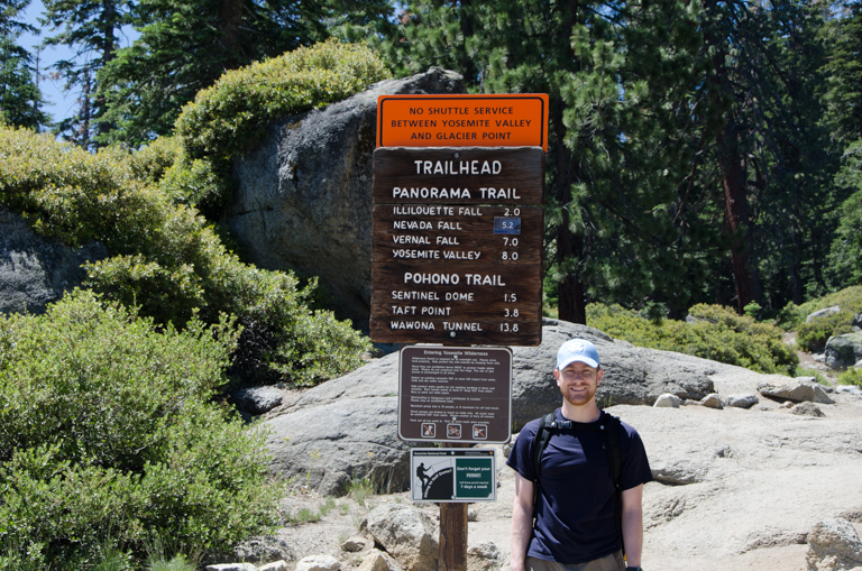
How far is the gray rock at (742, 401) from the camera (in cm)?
811.7
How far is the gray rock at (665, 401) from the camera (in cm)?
758.2
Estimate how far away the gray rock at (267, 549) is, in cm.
432.0
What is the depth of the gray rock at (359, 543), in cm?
455.5
